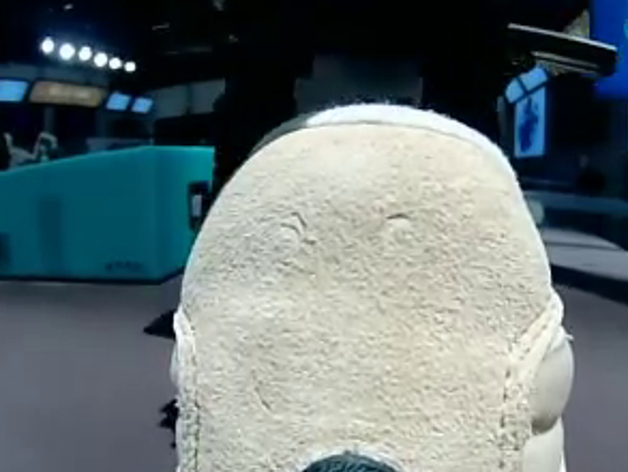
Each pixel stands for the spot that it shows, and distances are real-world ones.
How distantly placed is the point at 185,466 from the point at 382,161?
0.225 feet

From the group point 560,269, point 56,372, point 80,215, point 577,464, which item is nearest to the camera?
point 577,464

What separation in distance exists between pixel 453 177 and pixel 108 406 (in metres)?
0.21

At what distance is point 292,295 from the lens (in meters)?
0.08

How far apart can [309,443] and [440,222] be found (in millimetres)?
44

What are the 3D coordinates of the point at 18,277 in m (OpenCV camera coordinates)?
(-0.391, 0.036, 0.504)

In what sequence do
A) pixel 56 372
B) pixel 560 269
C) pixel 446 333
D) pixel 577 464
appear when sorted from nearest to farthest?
1. pixel 446 333
2. pixel 577 464
3. pixel 56 372
4. pixel 560 269

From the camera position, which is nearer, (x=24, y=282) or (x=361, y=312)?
(x=361, y=312)

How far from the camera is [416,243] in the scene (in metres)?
0.08

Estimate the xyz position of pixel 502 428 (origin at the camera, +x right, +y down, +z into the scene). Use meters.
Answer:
(0.032, 0.032, 0.067)

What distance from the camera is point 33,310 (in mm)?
374

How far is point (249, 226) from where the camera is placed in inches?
3.29

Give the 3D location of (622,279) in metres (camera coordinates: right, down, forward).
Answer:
(0.368, 0.041, 0.454)

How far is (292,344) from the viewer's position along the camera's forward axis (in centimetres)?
7.6

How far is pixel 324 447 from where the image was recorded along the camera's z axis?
69mm

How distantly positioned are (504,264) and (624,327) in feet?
1.04

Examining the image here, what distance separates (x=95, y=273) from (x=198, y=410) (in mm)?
453

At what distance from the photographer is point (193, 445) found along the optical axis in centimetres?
7.7

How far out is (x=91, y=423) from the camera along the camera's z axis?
0.626 feet

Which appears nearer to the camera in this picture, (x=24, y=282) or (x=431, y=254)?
(x=431, y=254)

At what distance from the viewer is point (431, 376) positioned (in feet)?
0.23

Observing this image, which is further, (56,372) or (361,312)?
(56,372)
